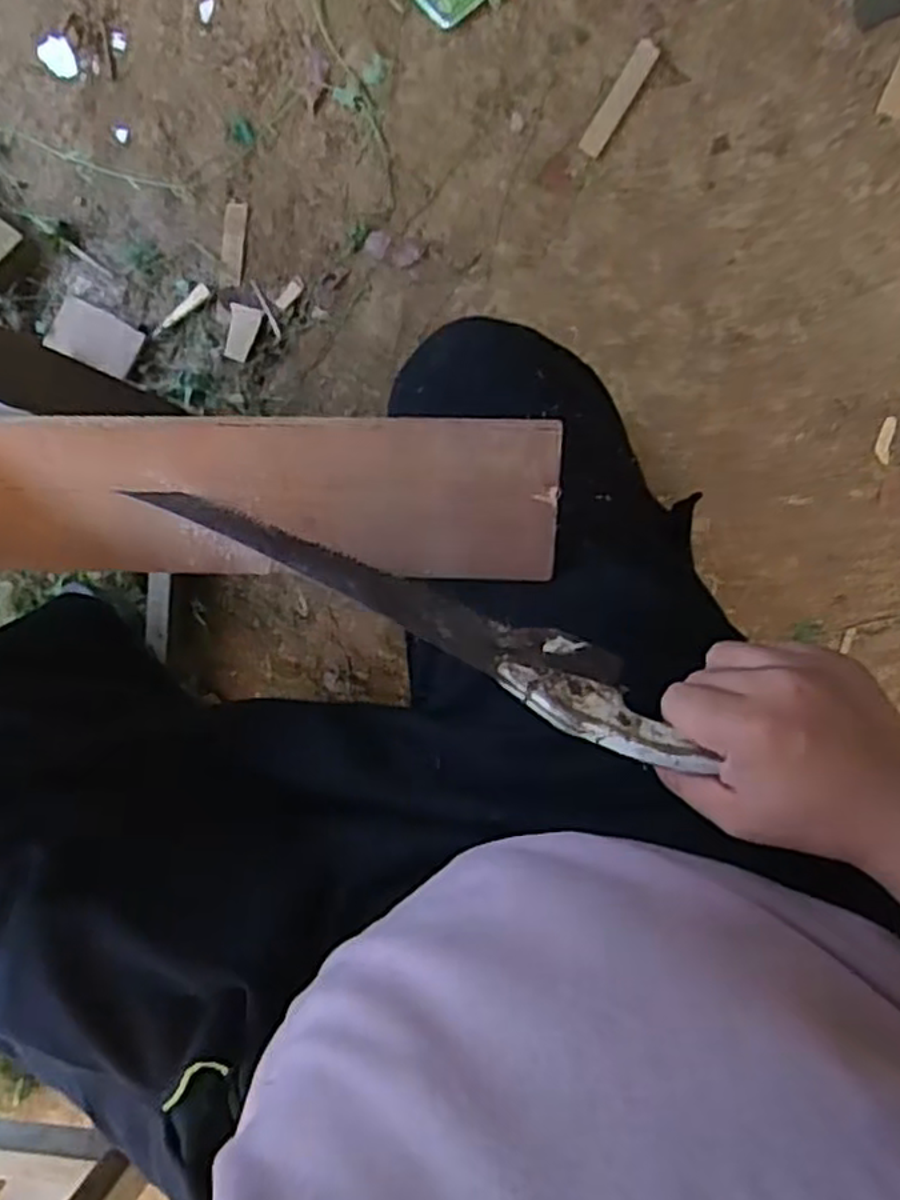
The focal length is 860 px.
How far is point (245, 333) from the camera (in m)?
1.089
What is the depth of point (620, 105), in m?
0.993
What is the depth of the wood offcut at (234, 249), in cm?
108.7
